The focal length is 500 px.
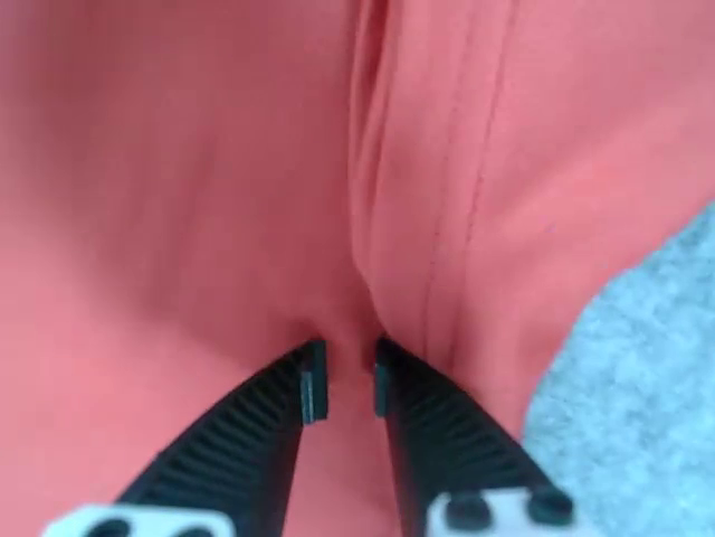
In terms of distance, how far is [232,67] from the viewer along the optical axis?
0.336 ft

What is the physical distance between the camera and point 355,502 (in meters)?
0.138

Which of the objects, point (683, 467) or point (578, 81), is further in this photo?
point (683, 467)

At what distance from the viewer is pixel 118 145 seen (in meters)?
0.110

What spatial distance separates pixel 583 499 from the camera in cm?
14.6

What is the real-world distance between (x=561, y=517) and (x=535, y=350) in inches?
1.90

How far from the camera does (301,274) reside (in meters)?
0.120

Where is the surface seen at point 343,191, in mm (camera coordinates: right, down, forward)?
(-3, -17, 112)

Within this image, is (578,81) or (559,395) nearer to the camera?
(578,81)

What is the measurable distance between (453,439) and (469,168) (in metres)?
0.053

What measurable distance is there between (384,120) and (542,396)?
3.20 inches

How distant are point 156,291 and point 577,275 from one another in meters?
0.098

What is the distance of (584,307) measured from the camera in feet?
0.383

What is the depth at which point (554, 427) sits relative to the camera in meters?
0.135

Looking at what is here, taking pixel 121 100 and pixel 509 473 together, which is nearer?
pixel 509 473

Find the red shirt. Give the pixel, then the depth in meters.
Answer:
(202, 203), 0.114 meters

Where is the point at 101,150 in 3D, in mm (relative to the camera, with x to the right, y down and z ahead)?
(-55, -26, 110)

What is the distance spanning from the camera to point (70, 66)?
0.338 feet
